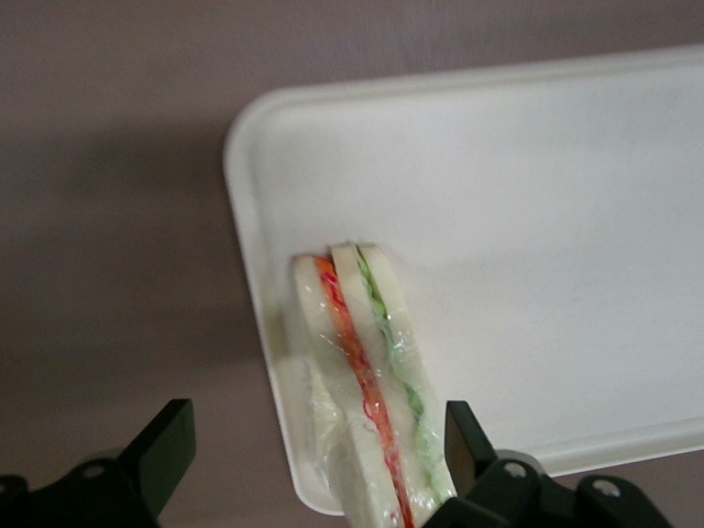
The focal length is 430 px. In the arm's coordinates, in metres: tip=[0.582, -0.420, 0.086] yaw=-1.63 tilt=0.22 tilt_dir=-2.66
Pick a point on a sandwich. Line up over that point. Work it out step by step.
Sandwich: pixel (369, 386)
Spot straight below the gripper: (318, 347)
Error right in the image: about 0.023 m
Error up in the image: about -0.016 m
Image right, in the arm's axes = (cos(yaw), sin(yaw)) = (cos(-1.63), sin(-1.63)) = (-0.059, -0.998)
Image up, in the arm's axes = (-sin(yaw), cos(yaw)) = (0.998, -0.059)
Move = error right * image right + error up * image up = 0.023 * (-0.059, -0.998) + (-0.016) * (0.998, -0.059) = (-0.017, -0.022) m
Target = tip + move = (0.582, -0.420) + (-0.017, -0.022) = (0.565, -0.442) m
Length of the move = sqrt((-0.017)^2 + (-0.022)^2) = 0.028 m
Lined up before the move (within 0.02 m)? 0.028 >= 0.02, so no
